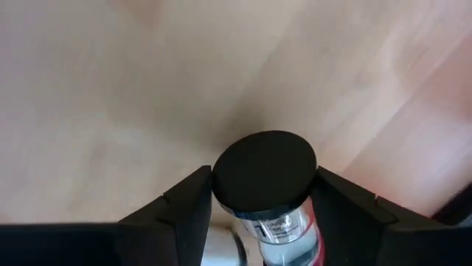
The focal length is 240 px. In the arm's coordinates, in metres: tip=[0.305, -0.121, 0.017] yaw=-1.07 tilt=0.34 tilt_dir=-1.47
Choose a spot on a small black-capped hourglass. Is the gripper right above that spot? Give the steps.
Small black-capped hourglass: pixel (265, 174)
Going straight down, the gripper lands at: (261, 174)
Offset right in the picture ≈ -0.002 m
Offset up in the picture ≈ 0.007 m
Picture right, in the arm's axes = (cos(yaw), sin(yaw)) = (cos(-1.07), sin(-1.07)) = (0.480, -0.877)
Picture up, in the arm's axes = (-sin(yaw), cos(yaw)) = (0.877, 0.480)
Move = offset right × picture right + offset up × picture up = -0.002 × (0.480, -0.877) + 0.007 × (0.877, 0.480) = (0.005, 0.005) m
Goal = tip + move = (0.305, -0.121) + (0.005, 0.005) = (0.310, -0.116) m
Length of the move = √(0.005² + 0.005²) = 0.007 m
Lined up (within 0.02 m)? 0.007 < 0.02, so yes
